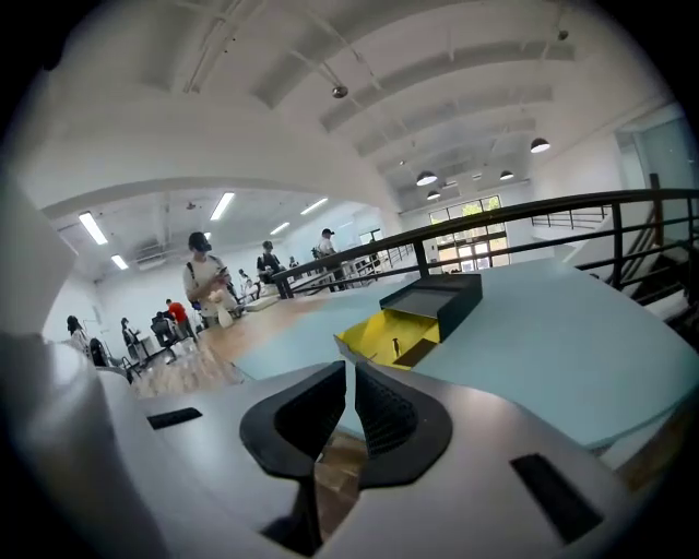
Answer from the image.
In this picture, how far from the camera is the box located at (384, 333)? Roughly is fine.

Approximately 45 cm.

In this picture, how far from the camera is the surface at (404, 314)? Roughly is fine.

Approximately 51 cm.

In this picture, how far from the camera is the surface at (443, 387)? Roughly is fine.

Approximately 6 cm.

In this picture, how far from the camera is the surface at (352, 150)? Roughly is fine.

Approximately 363 cm.

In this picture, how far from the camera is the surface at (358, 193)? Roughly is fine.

Approximately 371 cm.

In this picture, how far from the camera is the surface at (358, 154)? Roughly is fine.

Approximately 383 cm.

